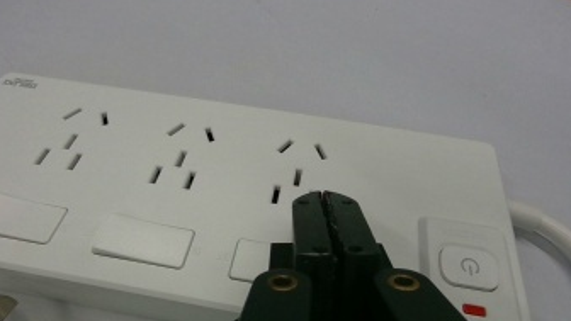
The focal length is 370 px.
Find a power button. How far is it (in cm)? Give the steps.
Position in the image: (466, 267)
Edge pixels: (441, 263), (498, 272)
Size in pixels = sqrt((498 - 441)**2 + (272 - 263)**2) = 58 px
Real size ~ 1.8 cm
Depth = focal length * real size / size in pixels = 370 * 1.8 / 58 = 11.5 cm
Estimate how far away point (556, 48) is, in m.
0.23
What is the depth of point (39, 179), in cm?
12.8
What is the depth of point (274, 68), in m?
0.21
